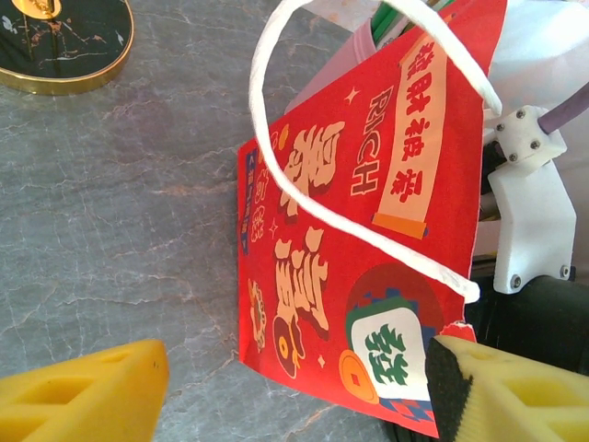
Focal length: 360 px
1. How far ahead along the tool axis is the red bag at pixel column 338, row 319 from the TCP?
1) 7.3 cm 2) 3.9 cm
1)
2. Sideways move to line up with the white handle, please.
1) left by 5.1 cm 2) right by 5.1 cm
2)
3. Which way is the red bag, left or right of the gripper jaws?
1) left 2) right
2)
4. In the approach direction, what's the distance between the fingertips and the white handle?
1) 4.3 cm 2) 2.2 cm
1)
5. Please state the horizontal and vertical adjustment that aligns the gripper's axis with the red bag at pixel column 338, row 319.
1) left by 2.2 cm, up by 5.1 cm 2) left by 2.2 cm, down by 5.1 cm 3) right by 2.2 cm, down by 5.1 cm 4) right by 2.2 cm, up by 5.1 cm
3)
